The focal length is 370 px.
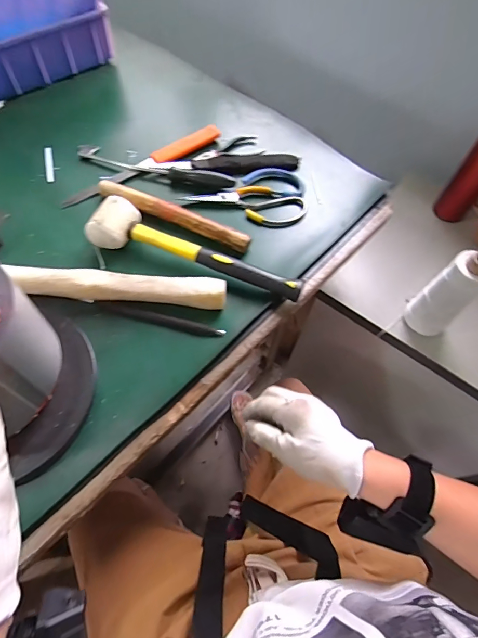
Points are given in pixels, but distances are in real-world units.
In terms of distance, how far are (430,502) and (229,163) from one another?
0.509m

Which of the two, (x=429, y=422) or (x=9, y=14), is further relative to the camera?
(x=429, y=422)

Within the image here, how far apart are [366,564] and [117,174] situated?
0.634m

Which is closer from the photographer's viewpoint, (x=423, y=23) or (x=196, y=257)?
(x=196, y=257)

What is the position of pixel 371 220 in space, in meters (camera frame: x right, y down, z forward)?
(0.201, -0.149, 0.566)

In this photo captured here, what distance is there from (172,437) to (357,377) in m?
0.598

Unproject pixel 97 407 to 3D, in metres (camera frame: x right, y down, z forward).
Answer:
(-0.153, 0.095, 0.404)

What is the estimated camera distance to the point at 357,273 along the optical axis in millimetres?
793

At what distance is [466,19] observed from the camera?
2.894ft

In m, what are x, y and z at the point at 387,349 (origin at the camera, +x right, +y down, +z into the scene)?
(0.280, 0.057, 0.701)

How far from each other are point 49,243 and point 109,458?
0.304 meters

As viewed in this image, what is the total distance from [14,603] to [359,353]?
68.2cm

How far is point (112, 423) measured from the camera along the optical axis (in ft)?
1.307

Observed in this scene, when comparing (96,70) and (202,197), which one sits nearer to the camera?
(202,197)

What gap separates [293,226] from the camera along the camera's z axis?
21.36 inches

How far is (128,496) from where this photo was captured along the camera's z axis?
1.955 feet

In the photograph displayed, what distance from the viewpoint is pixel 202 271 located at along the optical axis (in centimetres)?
47.7

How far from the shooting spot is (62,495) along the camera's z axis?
364 mm

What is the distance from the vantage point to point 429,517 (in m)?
0.319

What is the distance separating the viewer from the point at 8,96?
2.166 ft

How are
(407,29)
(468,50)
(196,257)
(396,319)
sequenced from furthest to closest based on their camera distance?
(407,29) → (468,50) → (396,319) → (196,257)

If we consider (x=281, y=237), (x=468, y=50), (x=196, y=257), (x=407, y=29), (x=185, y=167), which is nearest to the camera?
(x=196, y=257)

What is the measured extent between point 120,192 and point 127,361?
25.6 cm
